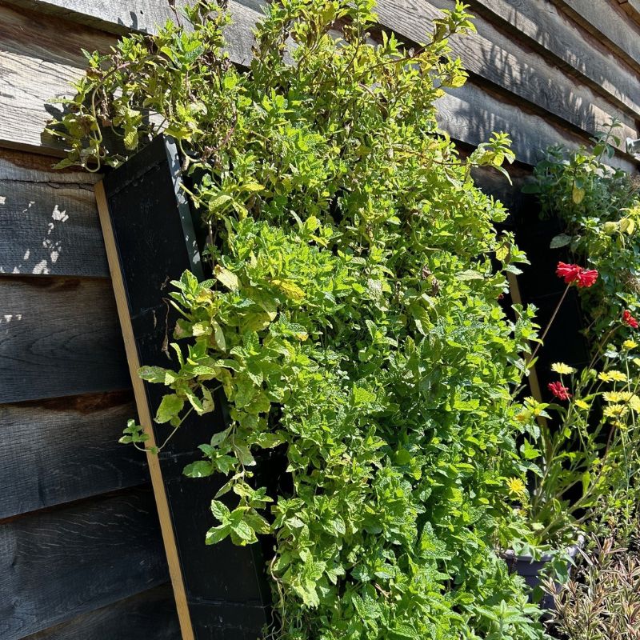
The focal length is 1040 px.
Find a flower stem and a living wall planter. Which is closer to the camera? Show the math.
Flower stem: pixel (548, 326), depth: about 228.4 cm
Living wall planter: pixel (148, 332), depth: about 170.2 cm
Compare the depths: 170.2 < 228.4
Answer: living wall planter
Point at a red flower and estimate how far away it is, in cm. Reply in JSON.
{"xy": [576, 274], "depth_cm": 229.4}
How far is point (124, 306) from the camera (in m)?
1.736
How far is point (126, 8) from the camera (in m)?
1.798
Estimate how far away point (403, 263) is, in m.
1.924
